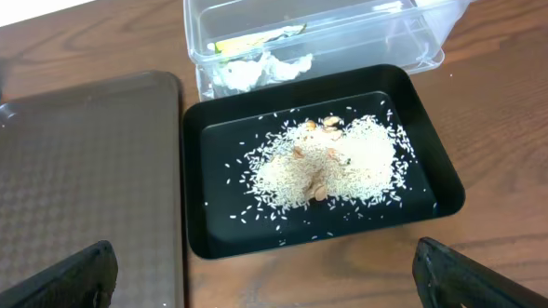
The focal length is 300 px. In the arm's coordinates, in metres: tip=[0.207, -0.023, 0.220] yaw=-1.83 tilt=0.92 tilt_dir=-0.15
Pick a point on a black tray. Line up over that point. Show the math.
Black tray: pixel (207, 241)
Where the gripper would land: (292, 298)
Error right in the picture ≈ -0.090 m
Error up in the picture ≈ 0.057 m
Picture right, in the arm's axes = (cos(yaw), sin(yaw)) = (cos(-1.83), sin(-1.83)) = (-0.256, -0.967)
Picture up, in the arm's axes = (-sin(yaw), cos(yaw)) = (0.967, -0.256)
Move = error right · picture right + error up · picture up = -0.090 · (-0.256, -0.967) + 0.057 · (0.967, -0.256) = (0.078, 0.072) m
New position = tip + move = (0.207, -0.023) + (0.078, 0.072) = (0.285, 0.049) m
Length of the move = √(0.078² + 0.072²) = 0.106 m
Lined up to begin with (within 0.02 m)? 0.106 ≥ 0.02, so no
